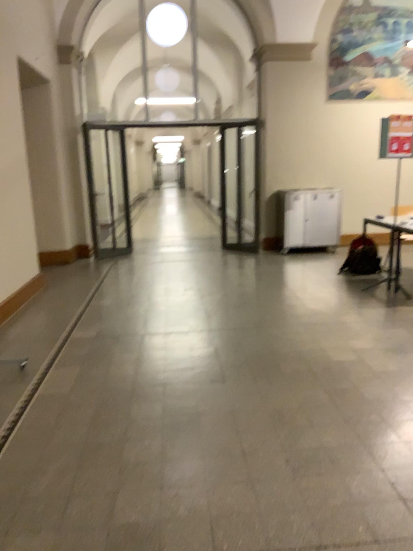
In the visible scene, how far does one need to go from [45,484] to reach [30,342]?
6.40 ft

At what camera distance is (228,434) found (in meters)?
2.43

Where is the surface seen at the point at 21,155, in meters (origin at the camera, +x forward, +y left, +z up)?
(4.79, 1.91, 1.19)

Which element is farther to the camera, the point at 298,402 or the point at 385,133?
the point at 385,133

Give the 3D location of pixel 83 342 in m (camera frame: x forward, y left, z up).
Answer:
(3.81, 1.01, -0.60)

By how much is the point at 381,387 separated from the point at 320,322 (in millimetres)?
1227

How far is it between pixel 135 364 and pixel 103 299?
1.77 meters

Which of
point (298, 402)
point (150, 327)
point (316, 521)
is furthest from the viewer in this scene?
point (150, 327)

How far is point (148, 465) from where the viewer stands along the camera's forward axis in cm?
219

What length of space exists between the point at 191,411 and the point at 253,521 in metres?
0.92

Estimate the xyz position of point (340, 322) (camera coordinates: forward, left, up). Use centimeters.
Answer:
(407, -119, -47)

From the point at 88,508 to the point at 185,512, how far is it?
16.1 inches

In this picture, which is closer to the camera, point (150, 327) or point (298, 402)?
point (298, 402)

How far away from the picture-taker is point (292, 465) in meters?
2.16

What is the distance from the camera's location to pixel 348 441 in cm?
234

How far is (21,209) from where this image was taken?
187 inches

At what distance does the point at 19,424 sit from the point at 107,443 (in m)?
0.58

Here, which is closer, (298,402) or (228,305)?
(298,402)

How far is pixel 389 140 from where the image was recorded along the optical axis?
15.5 ft

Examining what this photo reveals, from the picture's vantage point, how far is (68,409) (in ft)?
9.00

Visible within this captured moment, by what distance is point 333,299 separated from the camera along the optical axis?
15.6ft

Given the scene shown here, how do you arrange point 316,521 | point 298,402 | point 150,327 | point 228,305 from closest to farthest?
point 316,521 → point 298,402 → point 150,327 → point 228,305

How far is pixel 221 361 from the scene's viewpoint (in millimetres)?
3354
